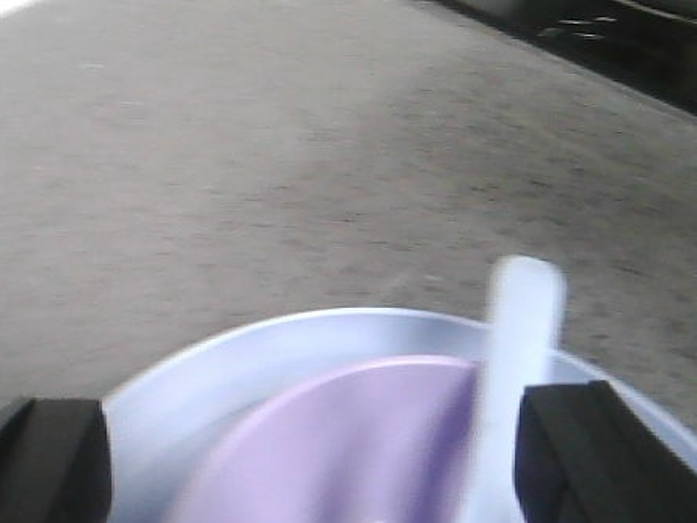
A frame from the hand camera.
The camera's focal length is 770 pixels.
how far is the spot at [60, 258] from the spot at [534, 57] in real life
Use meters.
0.268 m

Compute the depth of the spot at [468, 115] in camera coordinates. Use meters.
0.387 m

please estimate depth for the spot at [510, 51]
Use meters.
0.427 m

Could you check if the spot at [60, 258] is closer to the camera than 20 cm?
no

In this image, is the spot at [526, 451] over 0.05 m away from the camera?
yes

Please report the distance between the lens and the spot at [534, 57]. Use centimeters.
42.2 cm

